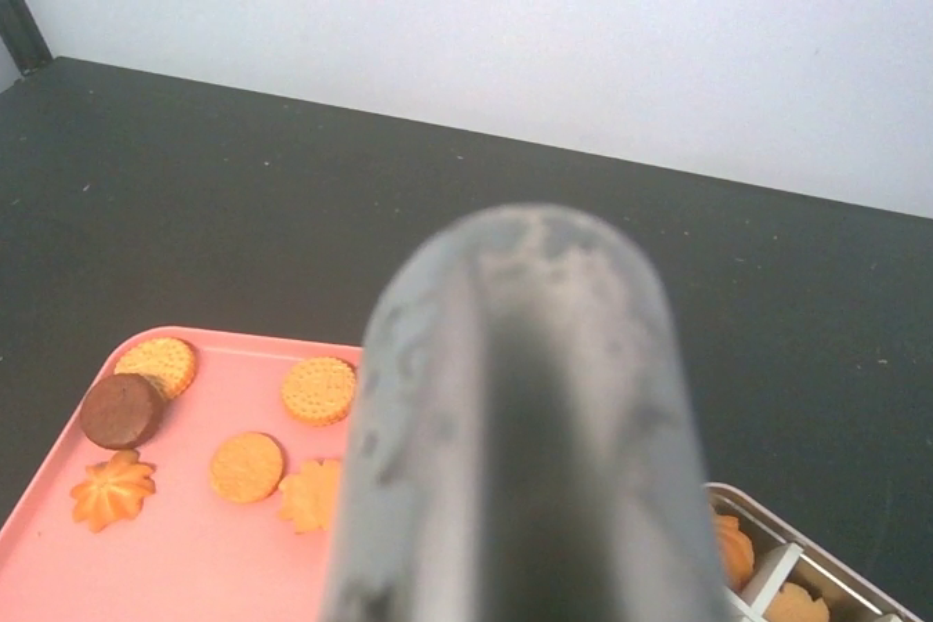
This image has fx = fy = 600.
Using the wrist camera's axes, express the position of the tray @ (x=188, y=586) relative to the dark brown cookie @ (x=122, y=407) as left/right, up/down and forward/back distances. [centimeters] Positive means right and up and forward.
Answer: (5.5, -8.5, -4.1)
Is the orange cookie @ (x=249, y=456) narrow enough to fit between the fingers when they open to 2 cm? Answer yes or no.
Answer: no
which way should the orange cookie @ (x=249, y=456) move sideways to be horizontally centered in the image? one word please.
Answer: right
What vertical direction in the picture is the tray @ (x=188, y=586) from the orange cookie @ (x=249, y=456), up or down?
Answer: down
